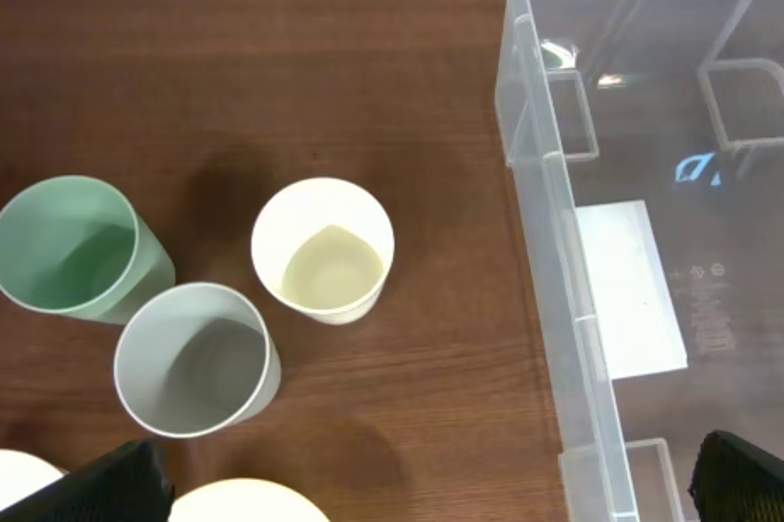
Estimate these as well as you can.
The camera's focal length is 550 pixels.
**Someone facing the camera is told to glance toward the small cream round cup at (194, 356). With 12 o'clock straight ahead, should they glance nearer 9 o'clock or 3 o'clock?**
3 o'clock

**Between saying the pale green cup at (79, 261) is on the photo's right and saying it is on the photo's left, which is accurate, the second or the first?**
the second

**Quick one, camera's view: which side of the pale green cup at (79, 261) is farther from the gripper, left or right?**
left

**If the photo is revealed on screen with a downward wipe, which of the pale green cup at (79, 261) or the small cream round cup at (194, 356) shows up first?**
the pale green cup

